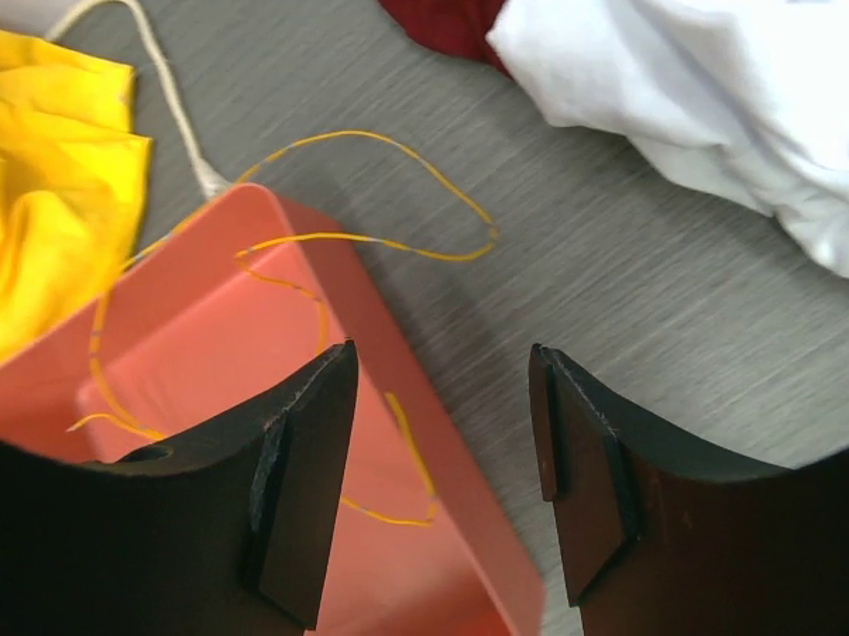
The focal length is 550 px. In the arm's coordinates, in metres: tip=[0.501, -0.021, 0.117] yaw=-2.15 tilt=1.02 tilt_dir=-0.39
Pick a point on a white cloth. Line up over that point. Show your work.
White cloth: at (750, 72)
Going straight down, the gripper lands at: (512, 364)
Error right in the image ≈ 0.079 m
Error up in the image ≈ 0.069 m
Image right, in the arm's axes = (cos(yaw), sin(yaw)) = (cos(-2.15), sin(-2.15)) = (-0.547, -0.837)
Image up, in the arm's axes = (-sin(yaw), cos(yaw)) = (0.837, -0.547)
Move = error right × image right + error up × image up = 0.079 × (-0.547, -0.837) + 0.069 × (0.837, -0.547) = (0.015, -0.104) m
New position = tip + move = (0.501, -0.021) + (0.015, -0.104) = (0.516, -0.125) m
Length of the move = √(0.015² + (-0.104)²) = 0.105 m
Lined up before moving (within 0.02 m)? 0.105 ≥ 0.02, so no
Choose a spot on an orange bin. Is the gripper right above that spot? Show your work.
Orange bin: at (202, 336)
Going straight down, the gripper lands at: (512, 364)
Error right in the image ≈ -0.155 m
Error up in the image ≈ 0.013 m
Image right, in the arm's axes = (cos(yaw), sin(yaw)) = (cos(-2.15), sin(-2.15)) = (-0.547, -0.837)
Image up, in the arm's axes = (-sin(yaw), cos(yaw)) = (0.837, -0.547)
Move = error right × image right + error up × image up = -0.155 × (-0.547, -0.837) + 0.013 × (0.837, -0.547) = (0.096, 0.123) m
New position = tip + move = (0.501, -0.021) + (0.096, 0.123) = (0.597, 0.102) m
Length of the move = √(0.096² + 0.123²) = 0.156 m
Lined up (within 0.02 m)? 0.156 ≥ 0.02, so no
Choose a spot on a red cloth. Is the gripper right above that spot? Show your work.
Red cloth: at (446, 2)
Going straight down, the gripper lands at: (512, 364)
Error right in the image ≈ -0.019 m
Error up in the image ≈ 0.148 m
Image right, in the arm's axes = (cos(yaw), sin(yaw)) = (cos(-2.15), sin(-2.15)) = (-0.547, -0.837)
Image up, in the arm's axes = (-sin(yaw), cos(yaw)) = (0.837, -0.547)
Move = error right × image right + error up × image up = -0.019 × (-0.547, -0.837) + 0.148 × (0.837, -0.547) = (0.134, -0.065) m
New position = tip + move = (0.501, -0.021) + (0.134, -0.065) = (0.635, -0.086) m
Length of the move = √(0.134² + (-0.065)²) = 0.149 m
Lined up (within 0.02 m)? 0.149 ≥ 0.02, so no
